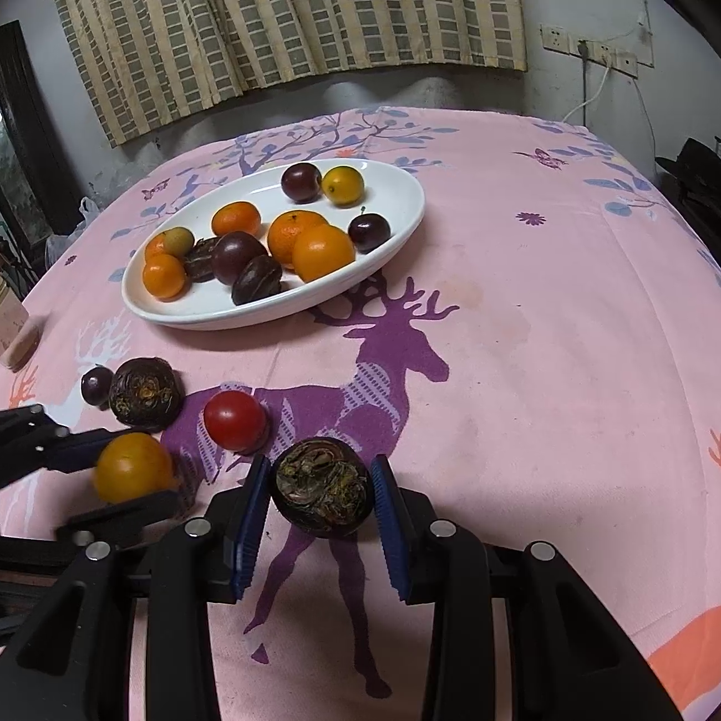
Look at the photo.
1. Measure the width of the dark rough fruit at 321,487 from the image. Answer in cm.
3.4 cm.
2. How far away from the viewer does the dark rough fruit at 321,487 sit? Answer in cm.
11.0 cm.
